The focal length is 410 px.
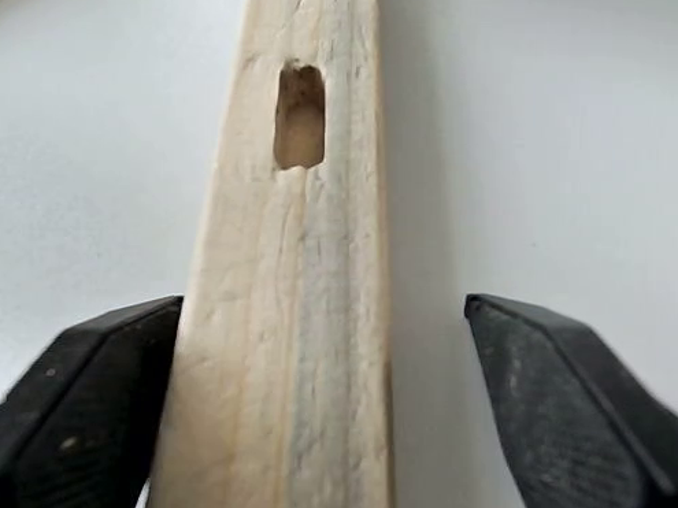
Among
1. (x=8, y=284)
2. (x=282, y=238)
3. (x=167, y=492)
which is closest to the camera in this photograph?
(x=167, y=492)

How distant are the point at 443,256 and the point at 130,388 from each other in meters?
0.077

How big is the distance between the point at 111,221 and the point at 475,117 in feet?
0.379

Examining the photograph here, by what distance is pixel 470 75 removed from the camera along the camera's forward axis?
144 millimetres

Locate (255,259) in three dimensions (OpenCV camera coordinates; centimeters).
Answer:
(-1.6, 0.1, 8.2)

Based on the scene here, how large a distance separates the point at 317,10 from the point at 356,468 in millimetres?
114

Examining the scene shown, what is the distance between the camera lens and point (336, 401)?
0.224 ft

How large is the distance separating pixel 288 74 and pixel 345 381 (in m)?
0.075

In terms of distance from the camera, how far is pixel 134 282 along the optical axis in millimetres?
114

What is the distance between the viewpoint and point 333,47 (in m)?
0.112

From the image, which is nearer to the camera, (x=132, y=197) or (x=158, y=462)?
(x=158, y=462)

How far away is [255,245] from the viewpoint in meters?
0.083

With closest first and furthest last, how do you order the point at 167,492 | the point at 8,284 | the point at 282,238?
the point at 167,492
the point at 282,238
the point at 8,284

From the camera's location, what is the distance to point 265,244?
0.083 meters

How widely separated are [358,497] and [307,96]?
3.57 inches

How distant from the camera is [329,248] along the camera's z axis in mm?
82

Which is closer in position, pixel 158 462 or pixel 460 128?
pixel 158 462

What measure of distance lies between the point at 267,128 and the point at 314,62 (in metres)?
0.025

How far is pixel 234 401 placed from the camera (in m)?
0.069

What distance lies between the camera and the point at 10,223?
0.124m

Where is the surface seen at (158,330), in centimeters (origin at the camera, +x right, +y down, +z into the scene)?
(-3.5, 1.5, 8.1)

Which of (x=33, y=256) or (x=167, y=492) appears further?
(x=33, y=256)

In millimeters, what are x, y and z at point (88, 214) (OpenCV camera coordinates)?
(-75, -12, 125)
